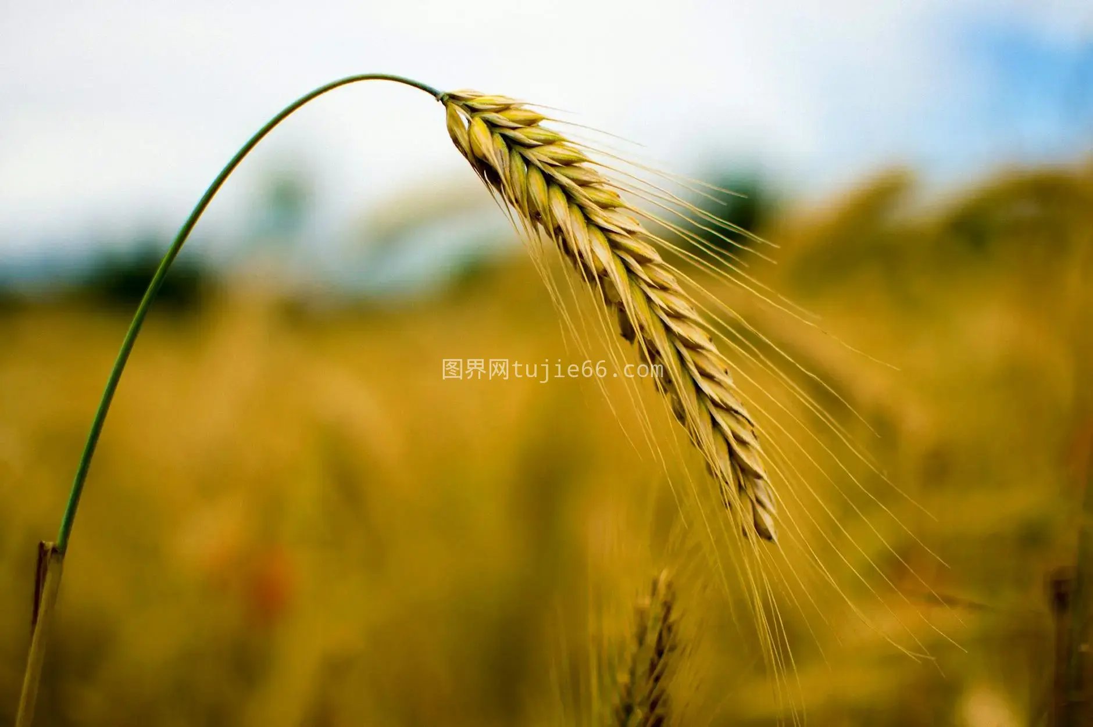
How far into the scene is the curved stem located at (162, 274), counting from the camera, in centimeters? Reply in plain English.
In this image, the depth of the curved stem located at (162, 274) is roughly 13.4cm.

